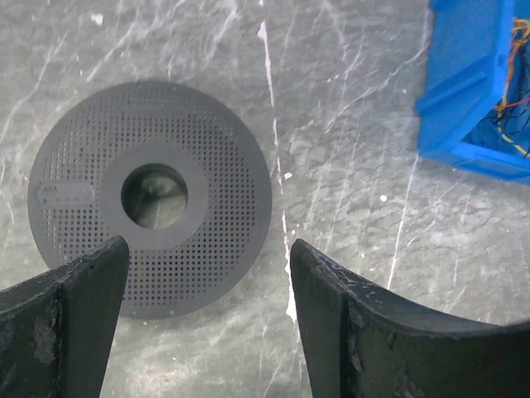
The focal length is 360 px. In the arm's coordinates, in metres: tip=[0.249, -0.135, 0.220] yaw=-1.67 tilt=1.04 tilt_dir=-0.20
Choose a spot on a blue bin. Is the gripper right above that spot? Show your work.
Blue bin: pixel (457, 111)
Going straight down, the gripper lands at: (186, 248)
Error right in the picture ≈ 0.258 m
Error up in the picture ≈ 0.133 m
Picture right, in the arm's axes = (cos(yaw), sin(yaw)) = (cos(-1.67), sin(-1.67)) = (-0.099, -0.995)
Picture up, in the arm's axes = (-sin(yaw), cos(yaw)) = (0.995, -0.099)
Move = error right × picture right + error up × picture up = 0.258 × (-0.099, -0.995) + 0.133 × (0.995, -0.099) = (0.107, -0.270) m
New position = tip + move = (0.249, -0.135) + (0.107, -0.270) = (0.356, -0.405) m
Distance to move = √(0.107² + (-0.270)²) = 0.290 m
Lined up (within 0.02 m)? 0.290 ≥ 0.02, so no
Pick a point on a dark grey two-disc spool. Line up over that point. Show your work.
Dark grey two-disc spool: pixel (150, 128)
Going straight down, the gripper lands at: (186, 248)
Error right in the picture ≈ -0.033 m
Error up in the picture ≈ 0.099 m
Picture right, in the arm's axes = (cos(yaw), sin(yaw)) = (cos(-1.67), sin(-1.67)) = (-0.099, -0.995)
Picture up, in the arm's axes = (-sin(yaw), cos(yaw)) = (0.995, -0.099)
Move = error right × picture right + error up × picture up = -0.033 × (-0.099, -0.995) + 0.099 × (0.995, -0.099) = (0.102, 0.023) m
New position = tip + move = (0.249, -0.135) + (0.102, 0.023) = (0.351, -0.112) m
Distance to move = √(0.102² + 0.023²) = 0.105 m
Lined up before the move (within 0.02 m)? 0.105 ≥ 0.02, so no
